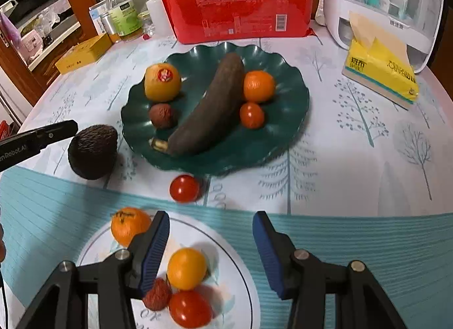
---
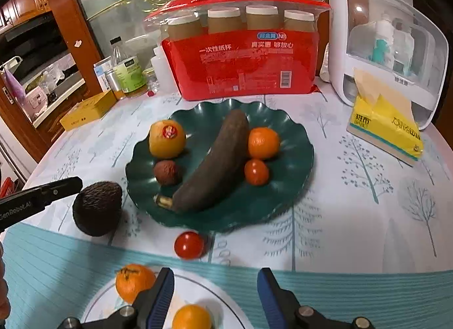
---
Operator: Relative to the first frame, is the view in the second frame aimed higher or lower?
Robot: Higher.
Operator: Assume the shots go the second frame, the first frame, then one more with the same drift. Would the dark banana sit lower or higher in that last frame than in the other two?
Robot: Higher.
